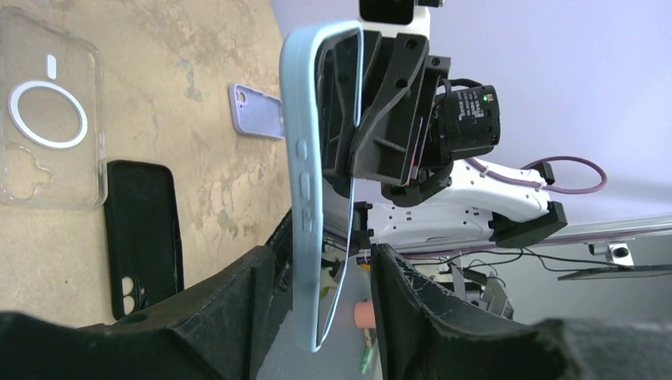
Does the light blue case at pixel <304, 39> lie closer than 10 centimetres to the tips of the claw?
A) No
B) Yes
B
